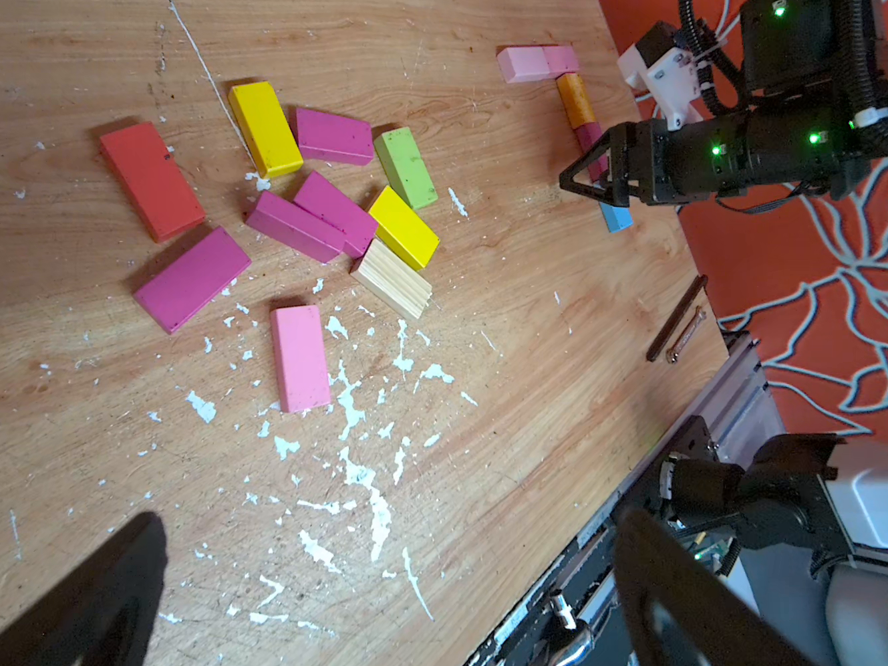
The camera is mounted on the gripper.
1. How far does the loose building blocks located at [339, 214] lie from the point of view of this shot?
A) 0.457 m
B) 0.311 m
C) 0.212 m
B
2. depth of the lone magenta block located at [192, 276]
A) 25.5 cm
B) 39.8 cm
A
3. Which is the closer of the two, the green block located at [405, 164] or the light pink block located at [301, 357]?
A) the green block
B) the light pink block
B
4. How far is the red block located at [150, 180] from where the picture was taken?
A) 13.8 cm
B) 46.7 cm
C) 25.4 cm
C
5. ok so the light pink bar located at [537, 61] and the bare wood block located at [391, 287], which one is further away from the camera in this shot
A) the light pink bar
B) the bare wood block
A
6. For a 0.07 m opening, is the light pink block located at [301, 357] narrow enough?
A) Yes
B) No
A
